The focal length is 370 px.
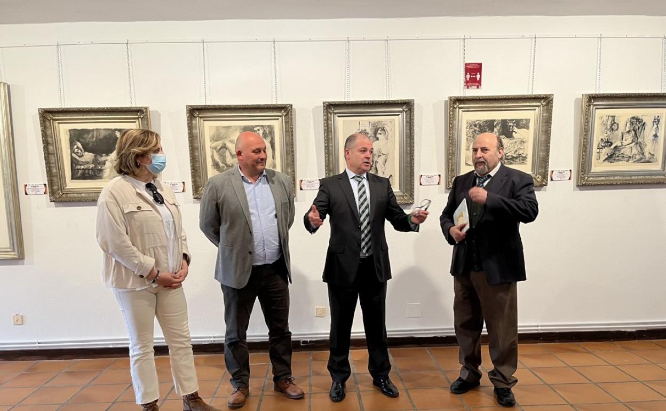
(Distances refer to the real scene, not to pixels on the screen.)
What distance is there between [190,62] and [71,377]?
2755 millimetres

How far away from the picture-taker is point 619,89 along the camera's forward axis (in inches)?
128

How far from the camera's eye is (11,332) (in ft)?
10.9

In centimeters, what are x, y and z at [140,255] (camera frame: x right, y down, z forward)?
(-105, 28, 203)

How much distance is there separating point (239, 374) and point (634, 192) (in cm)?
366

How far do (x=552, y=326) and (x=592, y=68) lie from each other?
2320mm

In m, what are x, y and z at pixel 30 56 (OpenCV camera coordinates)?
(-2.54, -1.25, 3.12)

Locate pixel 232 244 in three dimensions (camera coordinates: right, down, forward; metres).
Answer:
(-0.65, 0.25, 2.41)

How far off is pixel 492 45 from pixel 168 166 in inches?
117

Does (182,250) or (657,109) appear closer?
(182,250)

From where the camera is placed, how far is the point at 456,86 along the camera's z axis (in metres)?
3.22

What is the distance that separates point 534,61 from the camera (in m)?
3.21

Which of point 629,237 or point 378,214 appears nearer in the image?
point 378,214

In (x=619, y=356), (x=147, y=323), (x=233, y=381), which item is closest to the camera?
(x=147, y=323)

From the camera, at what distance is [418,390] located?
266 cm

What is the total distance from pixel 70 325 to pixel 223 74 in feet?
8.56

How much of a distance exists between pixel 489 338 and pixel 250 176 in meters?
1.93

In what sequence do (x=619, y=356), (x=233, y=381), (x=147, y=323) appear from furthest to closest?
1. (x=619, y=356)
2. (x=233, y=381)
3. (x=147, y=323)

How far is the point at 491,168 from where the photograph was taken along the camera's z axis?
2373 mm

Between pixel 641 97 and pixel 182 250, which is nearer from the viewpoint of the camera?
pixel 182 250

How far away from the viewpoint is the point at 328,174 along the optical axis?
3.20m

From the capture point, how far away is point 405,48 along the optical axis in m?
3.19

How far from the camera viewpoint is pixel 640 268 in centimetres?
339
